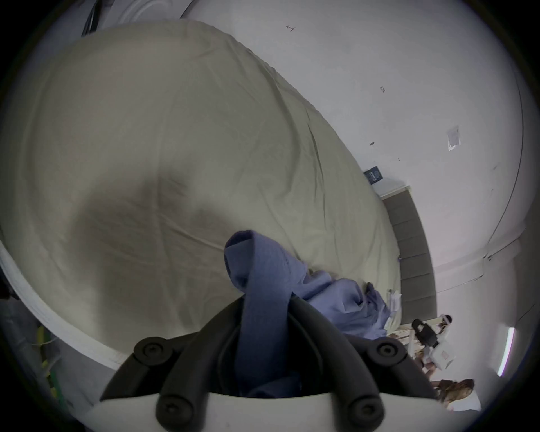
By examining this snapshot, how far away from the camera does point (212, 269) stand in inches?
6.12

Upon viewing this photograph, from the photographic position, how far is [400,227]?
1039 mm

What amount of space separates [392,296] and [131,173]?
115.3cm

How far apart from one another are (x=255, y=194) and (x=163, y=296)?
17.4 centimetres

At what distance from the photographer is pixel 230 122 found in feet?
0.789

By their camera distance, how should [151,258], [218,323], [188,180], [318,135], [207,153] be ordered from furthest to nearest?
[318,135], [207,153], [188,180], [151,258], [218,323]

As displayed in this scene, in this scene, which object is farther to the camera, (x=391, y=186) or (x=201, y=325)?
(x=391, y=186)

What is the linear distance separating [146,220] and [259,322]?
0.442 feet

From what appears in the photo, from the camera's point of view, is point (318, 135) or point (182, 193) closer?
point (182, 193)

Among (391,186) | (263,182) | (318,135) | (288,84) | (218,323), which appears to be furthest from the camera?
(391,186)

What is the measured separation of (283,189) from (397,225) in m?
1.319

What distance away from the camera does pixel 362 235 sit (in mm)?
517

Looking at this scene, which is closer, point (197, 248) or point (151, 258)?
point (151, 258)

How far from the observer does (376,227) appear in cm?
72.6

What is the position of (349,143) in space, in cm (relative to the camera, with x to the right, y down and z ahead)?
(60.3, -55.8, 103.8)

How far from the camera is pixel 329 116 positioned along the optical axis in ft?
2.974

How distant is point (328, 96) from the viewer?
78.8 cm

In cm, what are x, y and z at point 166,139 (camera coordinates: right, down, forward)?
(-12.8, -9.6, 15.7)

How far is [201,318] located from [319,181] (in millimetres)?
376

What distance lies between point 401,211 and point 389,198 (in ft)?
0.680

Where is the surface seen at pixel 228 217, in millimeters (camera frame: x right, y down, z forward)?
(-50, 1, 189)

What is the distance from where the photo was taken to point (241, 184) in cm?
21.8

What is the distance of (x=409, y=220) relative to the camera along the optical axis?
3.261 ft
